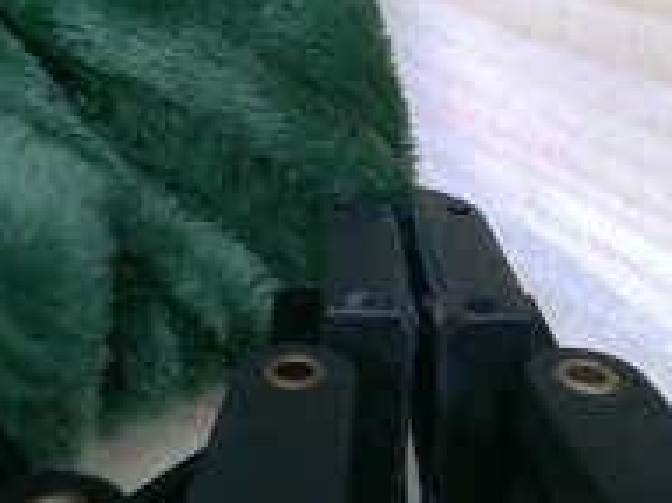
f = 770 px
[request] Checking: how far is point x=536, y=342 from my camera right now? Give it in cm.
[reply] 7.6
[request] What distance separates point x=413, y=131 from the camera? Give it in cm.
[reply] 12.3
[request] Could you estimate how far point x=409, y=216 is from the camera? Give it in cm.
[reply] 9.9
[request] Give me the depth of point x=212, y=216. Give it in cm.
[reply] 9.9
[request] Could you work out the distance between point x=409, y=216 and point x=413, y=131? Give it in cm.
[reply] 2.9
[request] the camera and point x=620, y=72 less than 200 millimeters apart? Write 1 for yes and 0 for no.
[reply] 1
